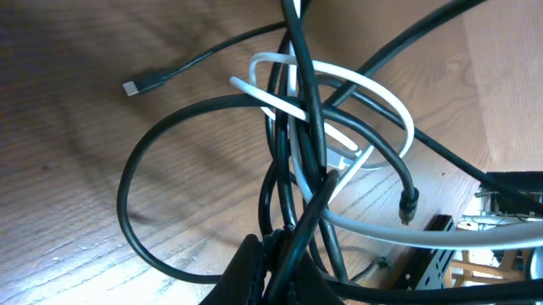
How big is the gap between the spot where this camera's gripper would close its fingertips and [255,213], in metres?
0.143

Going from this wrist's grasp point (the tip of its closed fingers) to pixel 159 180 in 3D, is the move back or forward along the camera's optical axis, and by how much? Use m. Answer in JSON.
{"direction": "forward", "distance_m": 0.093}

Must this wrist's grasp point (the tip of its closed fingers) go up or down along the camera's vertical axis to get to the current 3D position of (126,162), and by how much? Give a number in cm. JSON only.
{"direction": "up", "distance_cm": 2.8}

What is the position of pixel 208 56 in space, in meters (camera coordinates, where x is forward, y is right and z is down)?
(0.217, -0.052, -0.076)

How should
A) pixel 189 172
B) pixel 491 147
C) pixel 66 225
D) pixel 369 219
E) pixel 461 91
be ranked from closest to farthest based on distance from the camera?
pixel 66 225 < pixel 189 172 < pixel 369 219 < pixel 461 91 < pixel 491 147

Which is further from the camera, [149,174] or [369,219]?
[369,219]

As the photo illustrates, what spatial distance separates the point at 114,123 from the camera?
0.174 m

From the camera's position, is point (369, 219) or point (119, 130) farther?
point (369, 219)

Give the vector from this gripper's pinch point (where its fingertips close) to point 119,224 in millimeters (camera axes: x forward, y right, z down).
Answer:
(76, -96, 11)

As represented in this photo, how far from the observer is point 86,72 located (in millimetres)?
166

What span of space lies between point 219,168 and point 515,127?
0.756 metres

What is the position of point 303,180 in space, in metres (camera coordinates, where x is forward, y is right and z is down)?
(0.106, 0.011, 0.010)

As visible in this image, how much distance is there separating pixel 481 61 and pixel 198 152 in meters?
0.733

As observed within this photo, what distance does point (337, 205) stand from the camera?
304 millimetres

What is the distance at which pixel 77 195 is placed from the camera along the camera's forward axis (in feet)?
0.522

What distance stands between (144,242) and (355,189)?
0.234 metres

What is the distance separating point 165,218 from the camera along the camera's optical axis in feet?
0.621

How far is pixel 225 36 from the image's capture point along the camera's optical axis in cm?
23.0

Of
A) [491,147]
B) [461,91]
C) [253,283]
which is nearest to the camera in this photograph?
[253,283]

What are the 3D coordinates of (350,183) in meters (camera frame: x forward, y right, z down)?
(0.322, 0.090, 0.036)

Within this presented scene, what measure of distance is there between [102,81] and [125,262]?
0.114 metres

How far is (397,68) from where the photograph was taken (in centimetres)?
41.5

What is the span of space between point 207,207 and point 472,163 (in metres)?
0.629

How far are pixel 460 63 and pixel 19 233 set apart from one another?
749 mm

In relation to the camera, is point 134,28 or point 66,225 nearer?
point 66,225

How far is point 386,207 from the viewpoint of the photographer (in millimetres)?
367

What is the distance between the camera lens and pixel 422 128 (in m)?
0.456
